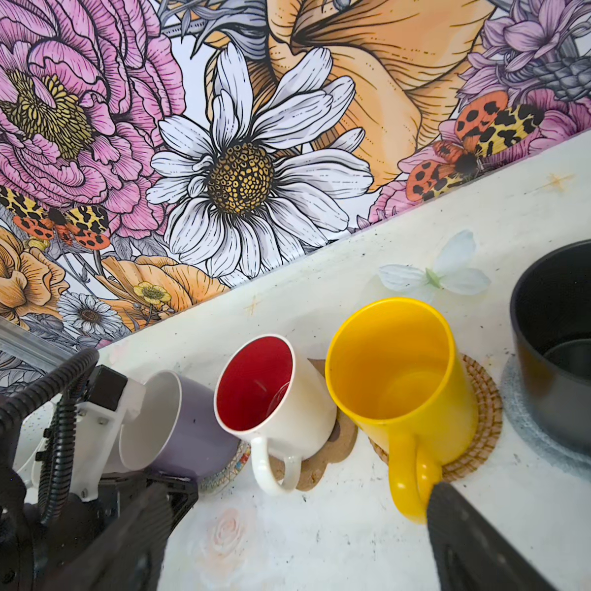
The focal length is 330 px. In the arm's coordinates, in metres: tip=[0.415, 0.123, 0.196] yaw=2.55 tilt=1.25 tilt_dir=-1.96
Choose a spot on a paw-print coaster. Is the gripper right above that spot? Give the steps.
Paw-print coaster: pixel (326, 461)
Spot straight below the gripper: (445, 569)
Error right in the image ≈ -0.081 m
Error up in the image ≈ 0.077 m
Image right, in the arm's axes = (cos(yaw), sin(yaw)) = (cos(2.55), sin(2.55)) = (-0.830, 0.558)
Image up, in the arm's axes = (-sin(yaw), cos(yaw)) = (-0.558, -0.830)
Move = error right · image right + error up · image up = -0.081 · (-0.830, 0.558) + 0.077 · (-0.558, -0.830) = (0.024, -0.109) m
Target = tip + move = (0.415, 0.123) + (0.024, -0.109) = (0.439, 0.014) m
Distance to move = √(0.024² + (-0.109)²) = 0.112 m
Lined up (within 0.02 m)? 0.112 ≥ 0.02, so no
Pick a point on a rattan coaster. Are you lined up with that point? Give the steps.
Rattan coaster: pixel (486, 410)
Spot straight below the gripper: (445, 569)
Error right in the image ≈ 0.056 m
Error up in the image ≈ 0.087 m
Image right, in the arm's axes = (cos(yaw), sin(yaw)) = (cos(2.55), sin(2.55)) = (-0.830, 0.558)
Image up, in the arm's axes = (-sin(yaw), cos(yaw)) = (-0.558, -0.830)
Move = error right · image right + error up · image up = 0.056 · (-0.830, 0.558) + 0.087 · (-0.558, -0.830) = (-0.095, -0.041) m
Target = tip + move = (0.415, 0.123) + (-0.095, -0.041) = (0.320, 0.082) m
Distance to move = √((-0.095)² + (-0.041)²) = 0.103 m
Lined up (within 0.02 m)? 0.103 ≥ 0.02, so no
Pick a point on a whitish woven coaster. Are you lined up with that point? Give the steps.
Whitish woven coaster: pixel (232, 469)
Spot straight below the gripper: (445, 569)
Error right in the image ≈ -0.190 m
Error up in the image ≈ 0.091 m
Image right, in the arm's axes = (cos(yaw), sin(yaw)) = (cos(2.55), sin(2.55)) = (-0.830, 0.558)
Image up, in the arm's axes = (-sin(yaw), cos(yaw)) = (-0.558, -0.830)
Move = error right · image right + error up · image up = -0.190 · (-0.830, 0.558) + 0.091 · (-0.558, -0.830) = (0.107, -0.182) m
Target = tip + move = (0.415, 0.123) + (0.107, -0.182) = (0.522, -0.059) m
Distance to move = √(0.107² + (-0.182)²) = 0.211 m
Lined up (within 0.02 m)? 0.211 ≥ 0.02, so no
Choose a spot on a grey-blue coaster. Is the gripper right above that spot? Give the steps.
Grey-blue coaster: pixel (552, 444)
Spot straight below the gripper: (445, 569)
Error right in the image ≈ 0.087 m
Error up in the image ≈ 0.056 m
Image right, in the arm's axes = (cos(yaw), sin(yaw)) = (cos(2.55), sin(2.55)) = (-0.830, 0.558)
Image up, in the arm's axes = (-sin(yaw), cos(yaw)) = (-0.558, -0.830)
Move = error right · image right + error up · image up = 0.087 · (-0.830, 0.558) + 0.056 · (-0.558, -0.830) = (-0.103, 0.002) m
Target = tip + move = (0.415, 0.123) + (-0.103, 0.002) = (0.312, 0.125) m
Distance to move = √((-0.103)² + 0.002²) = 0.103 m
Lined up (within 0.02 m)? 0.103 ≥ 0.02, so no
